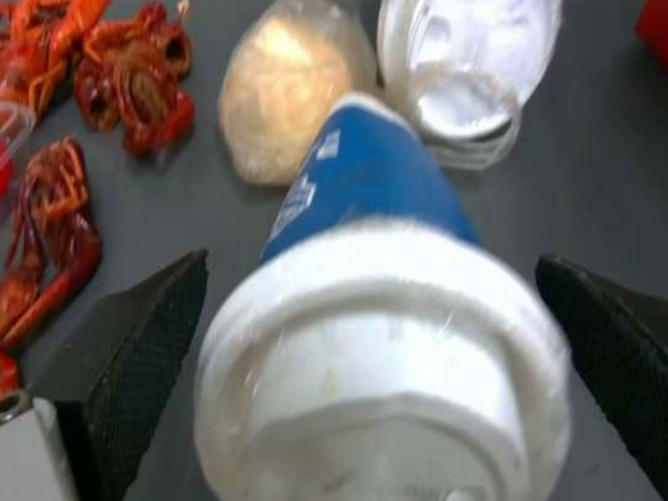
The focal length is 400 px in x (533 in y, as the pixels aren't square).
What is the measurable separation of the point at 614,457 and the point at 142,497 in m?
0.16

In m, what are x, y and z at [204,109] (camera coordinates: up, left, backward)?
(0.069, 0.084, -0.257)

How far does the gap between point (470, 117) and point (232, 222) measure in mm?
127

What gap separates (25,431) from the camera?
2.54 inches

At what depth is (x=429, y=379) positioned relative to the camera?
0.239ft

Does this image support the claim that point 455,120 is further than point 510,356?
Yes

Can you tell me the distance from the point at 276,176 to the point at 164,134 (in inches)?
2.80

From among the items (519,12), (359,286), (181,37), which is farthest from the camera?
(181,37)

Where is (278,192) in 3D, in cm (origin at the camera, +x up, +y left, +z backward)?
(2.3, 2.9, -21.2)

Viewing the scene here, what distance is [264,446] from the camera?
0.08 metres

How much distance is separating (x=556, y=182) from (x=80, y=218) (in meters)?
0.24

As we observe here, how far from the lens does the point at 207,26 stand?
1.050 feet

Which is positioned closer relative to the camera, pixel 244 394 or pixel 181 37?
pixel 244 394

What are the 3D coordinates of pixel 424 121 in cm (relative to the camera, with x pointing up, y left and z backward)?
(4.9, -4.6, -20.0)

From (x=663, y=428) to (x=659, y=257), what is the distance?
0.13 metres

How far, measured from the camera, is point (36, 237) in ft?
0.60

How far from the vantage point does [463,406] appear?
0.07m

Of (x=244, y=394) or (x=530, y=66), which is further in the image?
(x=530, y=66)

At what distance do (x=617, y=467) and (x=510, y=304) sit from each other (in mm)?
94

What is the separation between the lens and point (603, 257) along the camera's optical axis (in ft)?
0.57

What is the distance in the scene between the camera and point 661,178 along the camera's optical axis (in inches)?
7.79

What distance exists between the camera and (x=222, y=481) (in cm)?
9.4

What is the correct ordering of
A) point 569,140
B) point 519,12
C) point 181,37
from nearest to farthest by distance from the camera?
point 519,12 → point 569,140 → point 181,37
